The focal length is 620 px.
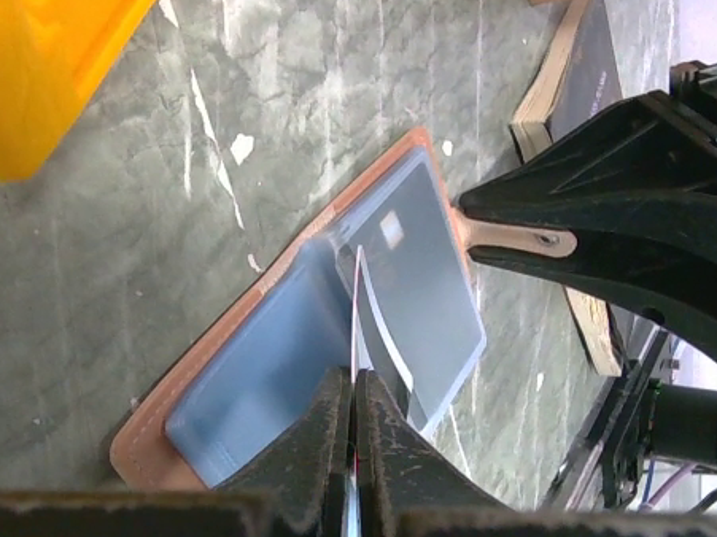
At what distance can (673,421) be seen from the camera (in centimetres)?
49.1

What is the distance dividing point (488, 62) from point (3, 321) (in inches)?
9.12

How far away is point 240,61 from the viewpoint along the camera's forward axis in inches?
6.66

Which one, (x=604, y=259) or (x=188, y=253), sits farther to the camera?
(x=604, y=259)

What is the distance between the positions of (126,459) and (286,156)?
9.4 centimetres

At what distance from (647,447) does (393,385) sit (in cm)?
38.9

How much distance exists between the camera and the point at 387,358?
0.208 meters

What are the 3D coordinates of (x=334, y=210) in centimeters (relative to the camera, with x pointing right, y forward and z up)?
(-0.8, 19.9, 1.8)

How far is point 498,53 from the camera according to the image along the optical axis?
0.292m

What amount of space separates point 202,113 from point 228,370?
0.217ft

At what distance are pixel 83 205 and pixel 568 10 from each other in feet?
1.032

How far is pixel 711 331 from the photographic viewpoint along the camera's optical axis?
0.692 ft

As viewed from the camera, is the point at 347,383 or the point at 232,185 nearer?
the point at 347,383

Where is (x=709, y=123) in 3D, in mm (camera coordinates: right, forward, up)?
(114, 203, 47)

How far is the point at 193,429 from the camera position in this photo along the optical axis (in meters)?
0.150

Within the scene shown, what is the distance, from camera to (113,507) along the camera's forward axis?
3.4 centimetres

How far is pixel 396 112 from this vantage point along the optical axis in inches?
8.98

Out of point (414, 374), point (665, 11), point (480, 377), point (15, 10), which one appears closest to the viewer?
point (15, 10)

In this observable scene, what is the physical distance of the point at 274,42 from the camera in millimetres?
179

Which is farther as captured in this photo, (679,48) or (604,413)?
(679,48)

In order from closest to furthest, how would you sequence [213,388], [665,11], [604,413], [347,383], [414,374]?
[347,383]
[213,388]
[414,374]
[604,413]
[665,11]

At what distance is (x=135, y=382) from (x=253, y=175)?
6.4cm

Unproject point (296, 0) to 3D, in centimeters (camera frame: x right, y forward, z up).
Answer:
(-1.8, 18.5, 7.8)
